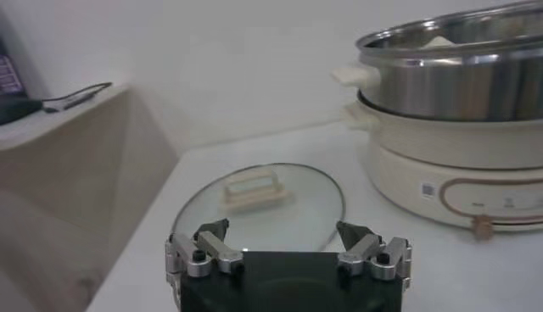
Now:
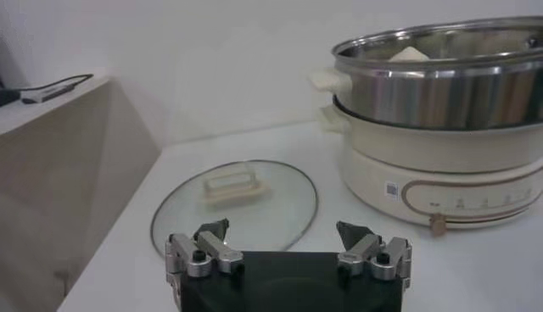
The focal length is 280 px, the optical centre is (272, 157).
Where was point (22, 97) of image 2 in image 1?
[44, 107]
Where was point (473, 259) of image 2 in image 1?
[527, 266]
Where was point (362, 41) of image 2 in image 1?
[387, 33]
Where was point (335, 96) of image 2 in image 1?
[360, 91]
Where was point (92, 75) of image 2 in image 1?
[111, 84]
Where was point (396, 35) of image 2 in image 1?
[424, 25]
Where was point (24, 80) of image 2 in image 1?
[47, 90]
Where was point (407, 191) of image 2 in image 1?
[446, 190]
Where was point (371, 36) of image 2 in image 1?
[397, 28]
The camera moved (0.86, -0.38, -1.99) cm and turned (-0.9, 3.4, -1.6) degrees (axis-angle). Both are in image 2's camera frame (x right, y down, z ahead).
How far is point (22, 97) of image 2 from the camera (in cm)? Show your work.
Same point in image 1: (44, 107)
Lens distortion: small
With the camera's turn undone = (44, 107) rotated by (0.9, -3.4, 1.6) degrees = (16, 93)
Disparity in x = 16 - 22 = -6 px, too small to triangulate
Depth ≈ 50.9 cm
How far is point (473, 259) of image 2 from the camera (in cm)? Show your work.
Same point in image 1: (527, 266)
Lens distortion: small
With the camera's turn undone = (527, 266) rotated by (0.9, -3.4, 1.6) degrees = (494, 262)
Disparity in x = 494 - 473 = 21 px
Pixels from centre = 494 - 272 = 222 px
Depth = (focal length · move right - pixels from centre · move ahead) / disparity = (280 · 0.86 - 222 · (-1.99)) / 21 = (240.8 - (-441.78)) / 21 = 682.58 / 21 = 32.5 cm
